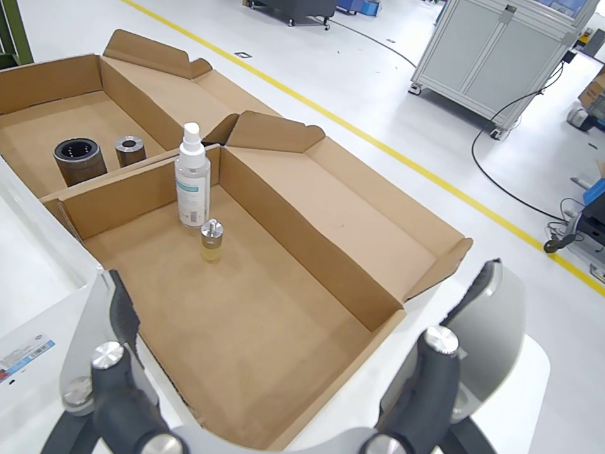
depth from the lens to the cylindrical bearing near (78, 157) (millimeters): 353
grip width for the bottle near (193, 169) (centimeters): 4.0
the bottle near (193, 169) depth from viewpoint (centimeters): 34.0
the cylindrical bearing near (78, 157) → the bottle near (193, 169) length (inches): 5.7
